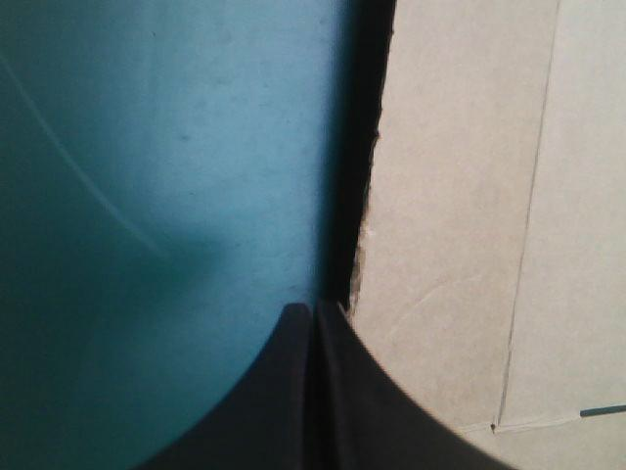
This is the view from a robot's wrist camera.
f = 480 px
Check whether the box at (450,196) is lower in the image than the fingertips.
no
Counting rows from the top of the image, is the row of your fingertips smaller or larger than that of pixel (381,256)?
larger
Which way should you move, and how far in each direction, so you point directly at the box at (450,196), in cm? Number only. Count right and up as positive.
[5.8, 0.6]
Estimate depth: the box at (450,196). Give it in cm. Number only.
20.2
